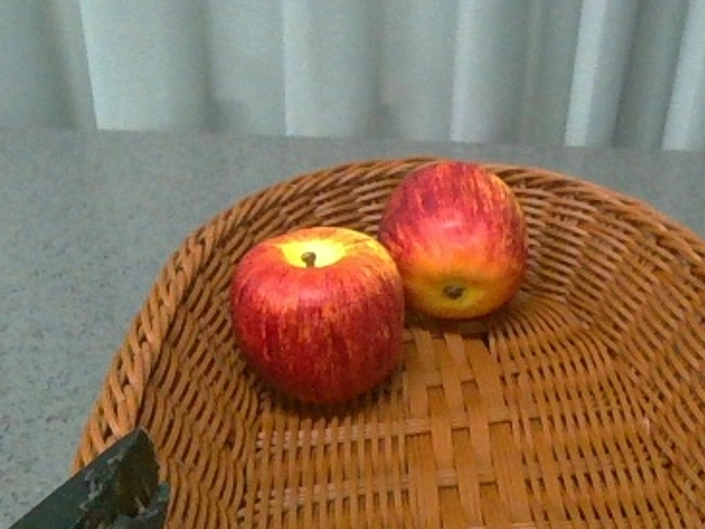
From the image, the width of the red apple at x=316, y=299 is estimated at 0.067 metres.
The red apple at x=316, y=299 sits 0.287 metres from the camera.
